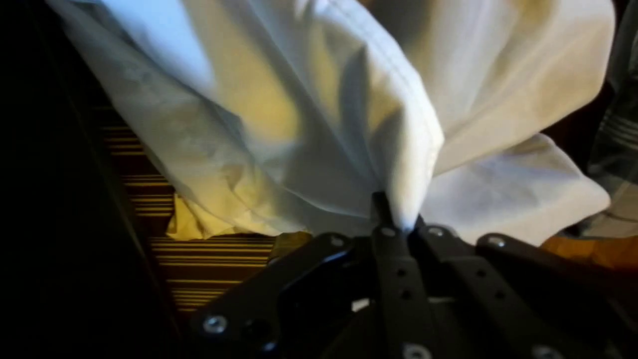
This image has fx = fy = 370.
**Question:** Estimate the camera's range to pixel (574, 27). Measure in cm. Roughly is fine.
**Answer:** 14 cm

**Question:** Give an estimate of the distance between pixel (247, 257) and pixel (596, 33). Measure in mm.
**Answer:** 448 mm

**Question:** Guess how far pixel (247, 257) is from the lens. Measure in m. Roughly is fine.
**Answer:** 0.51 m

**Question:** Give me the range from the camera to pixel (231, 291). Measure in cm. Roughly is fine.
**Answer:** 10 cm

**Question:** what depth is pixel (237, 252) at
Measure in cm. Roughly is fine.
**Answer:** 50 cm

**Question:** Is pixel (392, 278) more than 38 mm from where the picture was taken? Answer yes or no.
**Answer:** yes

